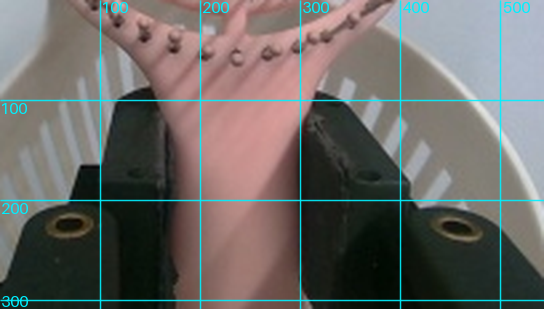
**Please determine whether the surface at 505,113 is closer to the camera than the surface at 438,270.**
no

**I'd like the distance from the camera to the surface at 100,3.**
It's 74 mm away.

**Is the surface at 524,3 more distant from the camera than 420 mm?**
no

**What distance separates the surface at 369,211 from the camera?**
Close to 77 mm.

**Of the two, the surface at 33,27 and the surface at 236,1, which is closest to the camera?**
Going with the surface at 236,1.

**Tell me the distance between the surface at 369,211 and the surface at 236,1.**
The distance is about 32 mm.

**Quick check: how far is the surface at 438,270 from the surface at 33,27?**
Best guess: 247 mm.

